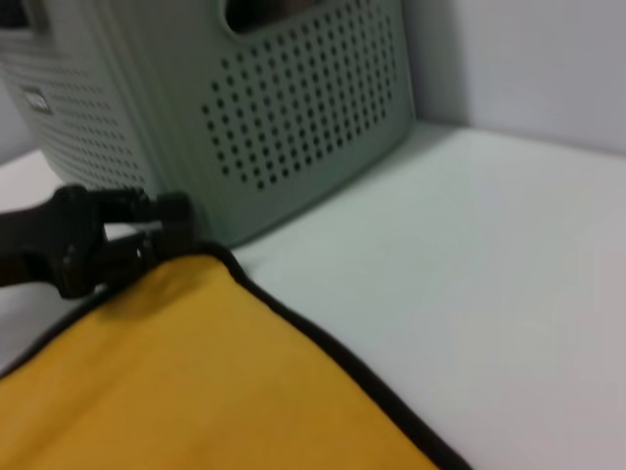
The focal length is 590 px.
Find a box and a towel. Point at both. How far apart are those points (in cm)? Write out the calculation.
Box: at (294, 109), depth ≈ 40.7 cm
Towel: at (177, 383), depth ≈ 28.8 cm
Offset in the image plane ≈ 16.7 cm
Depth offset = 40.7 − 28.8 = 11.9 cm
Total distance = √(offset in the image plane² + depth offset²) = √(16.7² + 11.9²) = 20.5 cm
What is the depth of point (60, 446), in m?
0.273
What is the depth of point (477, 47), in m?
0.435
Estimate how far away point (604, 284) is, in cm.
29.7
